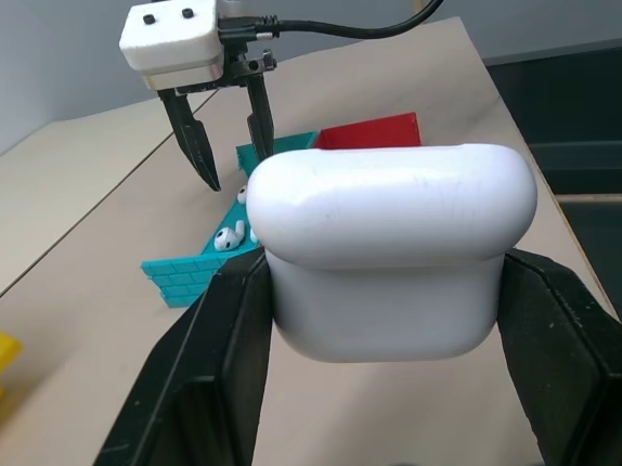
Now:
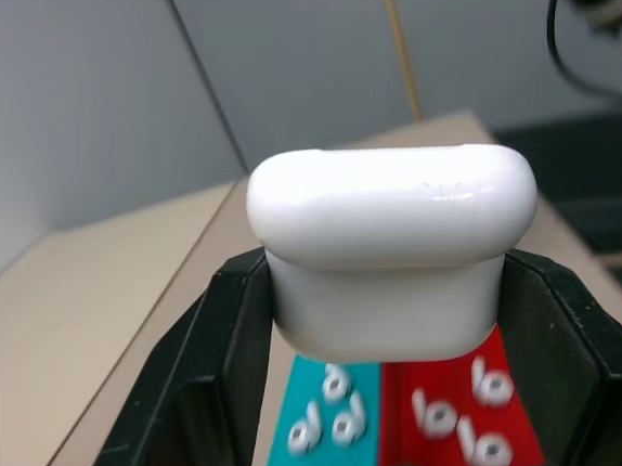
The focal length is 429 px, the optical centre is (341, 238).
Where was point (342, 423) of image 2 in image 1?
hidden
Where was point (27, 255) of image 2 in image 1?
[29, 140]
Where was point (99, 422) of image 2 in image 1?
[68, 245]
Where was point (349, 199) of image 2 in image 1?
moved
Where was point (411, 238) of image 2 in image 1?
moved
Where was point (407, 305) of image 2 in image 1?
moved
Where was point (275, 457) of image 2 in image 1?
[199, 256]
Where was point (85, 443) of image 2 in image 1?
[54, 258]
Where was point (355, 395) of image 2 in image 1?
hidden
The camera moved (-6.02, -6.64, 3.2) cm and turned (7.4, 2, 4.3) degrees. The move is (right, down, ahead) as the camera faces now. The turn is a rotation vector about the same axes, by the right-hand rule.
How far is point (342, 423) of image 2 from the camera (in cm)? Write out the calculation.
Same point in image 1: hidden, so can't triangulate
Estimated depth: about 23.0 cm
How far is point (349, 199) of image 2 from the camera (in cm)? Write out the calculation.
Same point in image 1: it moved, so can't triangulate
Estimated depth: about 7.1 cm
